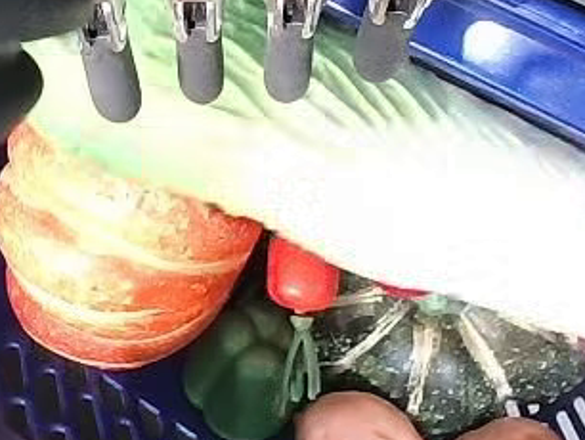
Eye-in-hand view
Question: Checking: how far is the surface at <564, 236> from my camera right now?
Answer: about 23.6 centimetres

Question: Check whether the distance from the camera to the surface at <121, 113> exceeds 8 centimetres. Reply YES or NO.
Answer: YES

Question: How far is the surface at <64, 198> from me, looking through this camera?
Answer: about 24.8 centimetres

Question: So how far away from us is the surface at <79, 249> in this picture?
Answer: about 25.5 centimetres

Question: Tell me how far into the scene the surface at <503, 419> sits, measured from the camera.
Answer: about 39.2 centimetres

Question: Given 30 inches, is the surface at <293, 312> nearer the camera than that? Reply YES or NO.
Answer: YES

